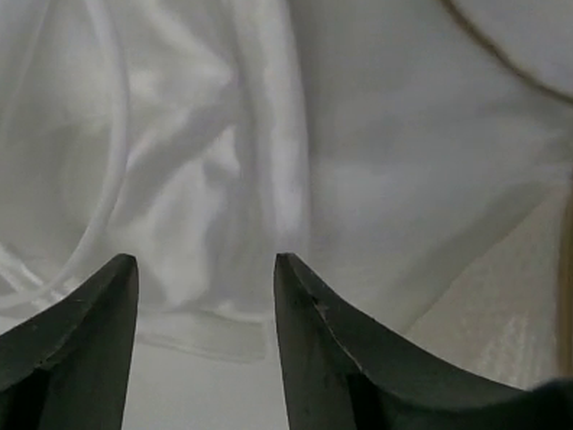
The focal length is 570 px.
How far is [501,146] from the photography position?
0.579 ft

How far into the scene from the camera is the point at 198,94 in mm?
162

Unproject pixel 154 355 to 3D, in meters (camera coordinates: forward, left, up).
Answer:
(0.235, 0.056, -0.059)

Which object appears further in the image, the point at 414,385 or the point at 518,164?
the point at 518,164

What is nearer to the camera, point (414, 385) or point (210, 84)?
point (414, 385)

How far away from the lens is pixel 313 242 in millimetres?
199

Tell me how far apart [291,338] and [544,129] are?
0.338 feet

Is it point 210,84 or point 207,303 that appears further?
point 207,303

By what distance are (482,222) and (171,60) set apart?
111 mm

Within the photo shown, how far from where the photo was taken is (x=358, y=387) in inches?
2.79

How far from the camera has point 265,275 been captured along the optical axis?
202 mm

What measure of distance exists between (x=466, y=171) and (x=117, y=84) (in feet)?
0.356

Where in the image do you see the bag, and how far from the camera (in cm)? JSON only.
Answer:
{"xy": [185, 97], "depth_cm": 16.2}

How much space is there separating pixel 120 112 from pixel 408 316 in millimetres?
124

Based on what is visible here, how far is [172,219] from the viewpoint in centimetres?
18.4

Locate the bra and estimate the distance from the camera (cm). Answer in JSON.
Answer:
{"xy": [117, 126], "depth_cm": 16.2}

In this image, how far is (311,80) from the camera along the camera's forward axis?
170mm

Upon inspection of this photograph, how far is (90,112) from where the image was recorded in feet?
0.524

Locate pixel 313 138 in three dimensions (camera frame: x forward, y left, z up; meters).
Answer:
(0.179, -0.008, 0.024)
